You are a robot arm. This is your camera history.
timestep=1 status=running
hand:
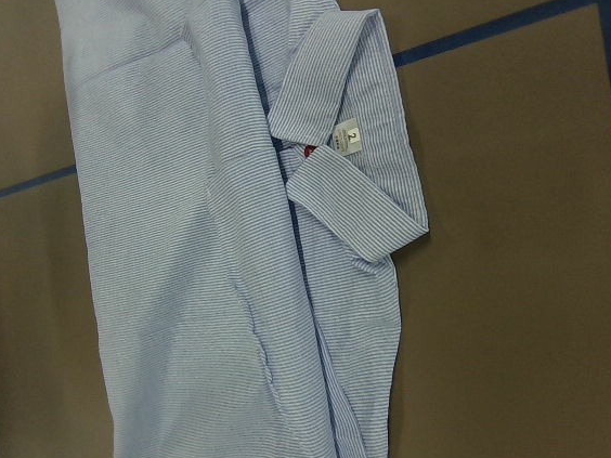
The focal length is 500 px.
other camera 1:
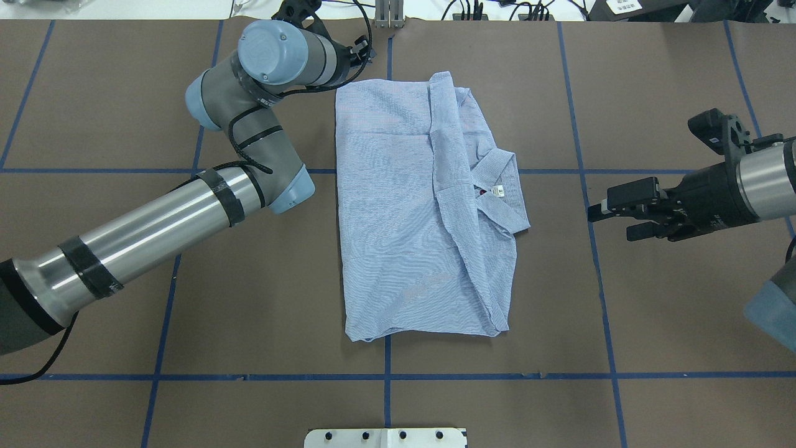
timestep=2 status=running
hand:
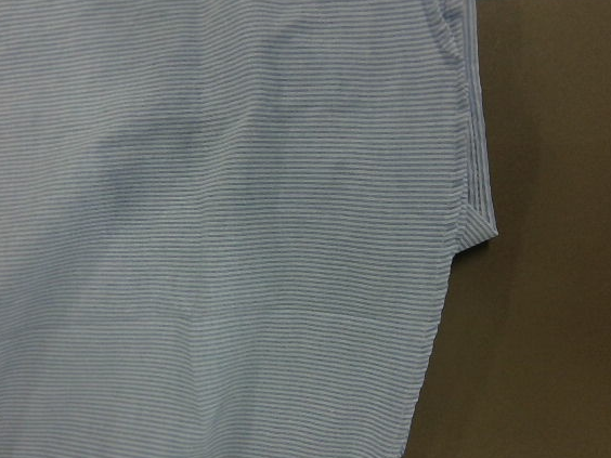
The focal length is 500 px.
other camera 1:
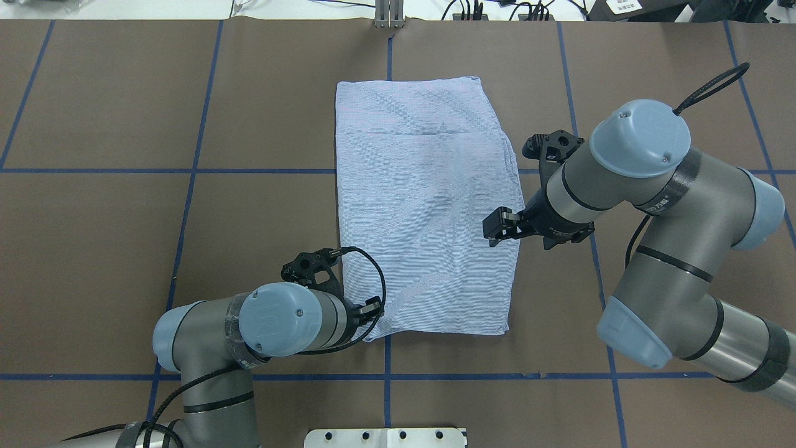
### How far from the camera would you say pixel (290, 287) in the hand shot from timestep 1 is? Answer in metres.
About 0.38 m.

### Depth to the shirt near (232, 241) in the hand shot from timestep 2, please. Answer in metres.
About 0.26 m.

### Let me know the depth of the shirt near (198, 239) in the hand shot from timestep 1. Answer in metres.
About 0.45 m.

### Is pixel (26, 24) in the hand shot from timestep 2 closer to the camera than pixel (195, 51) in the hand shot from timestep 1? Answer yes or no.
Yes.

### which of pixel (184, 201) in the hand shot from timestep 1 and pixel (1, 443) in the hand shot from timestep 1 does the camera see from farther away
Pixel (1, 443) in the hand shot from timestep 1.

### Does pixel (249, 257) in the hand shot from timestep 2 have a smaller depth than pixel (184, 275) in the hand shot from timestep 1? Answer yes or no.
Yes.

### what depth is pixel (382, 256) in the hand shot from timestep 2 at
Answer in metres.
About 0.25 m.

